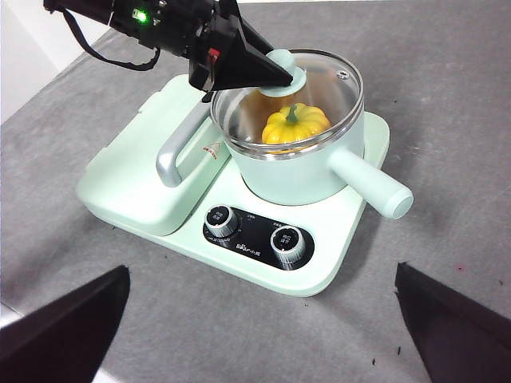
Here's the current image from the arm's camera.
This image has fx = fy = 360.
### is it lined up with the small steamer at (297,171) within 26mm or not
No

### Does the end effector need a leftward or rightward shift to align with the pumpkin at (295,124)?
Right, as far as I can tell.

### What is the projected distance from the fingertips to the small steamer at (297,171) along the approach direction?
Close to 234mm.

### How far does the hand need to go straight ahead to be even with the pumpkin at (295,124)?
Something like 290mm.

